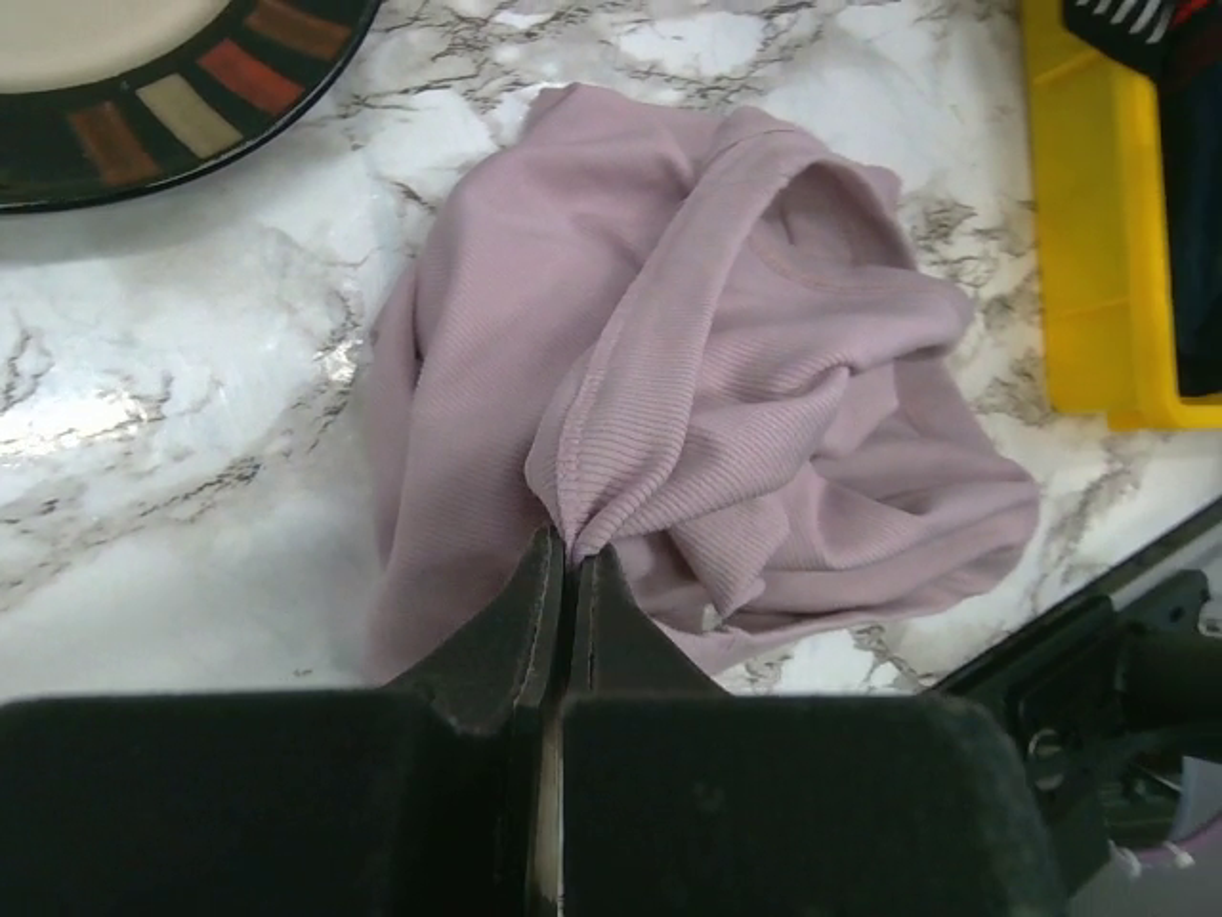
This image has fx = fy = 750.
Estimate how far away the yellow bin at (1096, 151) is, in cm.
36.3
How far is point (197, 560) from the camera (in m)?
0.201
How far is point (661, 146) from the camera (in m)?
0.238
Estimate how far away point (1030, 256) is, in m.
0.394
